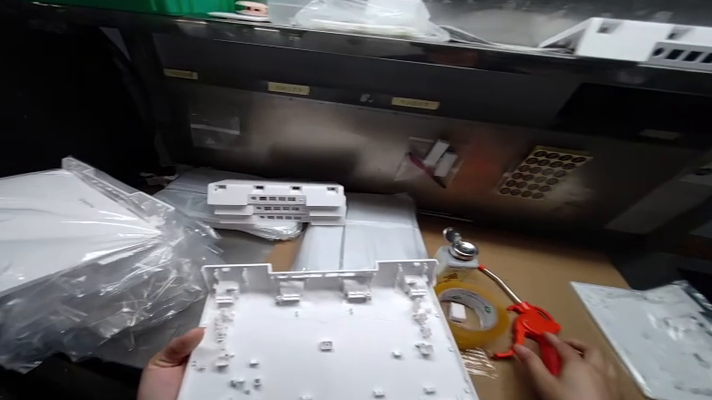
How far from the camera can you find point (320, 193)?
1.652 ft

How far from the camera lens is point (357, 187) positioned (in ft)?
2.238

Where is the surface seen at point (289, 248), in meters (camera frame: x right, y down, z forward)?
(-0.124, 0.119, 0.510)

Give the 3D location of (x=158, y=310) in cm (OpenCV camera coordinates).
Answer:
(-25.4, 18.7, 32.6)

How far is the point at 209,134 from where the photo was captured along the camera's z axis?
0.619 meters

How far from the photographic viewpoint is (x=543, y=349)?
38.4 centimetres

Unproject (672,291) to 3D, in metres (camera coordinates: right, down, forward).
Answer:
(0.548, 0.212, 0.513)

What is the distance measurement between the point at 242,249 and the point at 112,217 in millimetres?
262

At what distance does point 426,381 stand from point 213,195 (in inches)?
17.35

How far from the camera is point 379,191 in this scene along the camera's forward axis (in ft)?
2.192

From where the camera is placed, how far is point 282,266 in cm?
47.8

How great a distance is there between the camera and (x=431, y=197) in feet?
2.190

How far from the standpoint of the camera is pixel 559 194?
0.612 m

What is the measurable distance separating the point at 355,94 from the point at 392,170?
0.206 m

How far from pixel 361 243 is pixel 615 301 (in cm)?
45.2

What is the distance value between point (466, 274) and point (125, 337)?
48.6 centimetres

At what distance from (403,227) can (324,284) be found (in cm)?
30.8

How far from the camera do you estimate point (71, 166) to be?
0.357 m
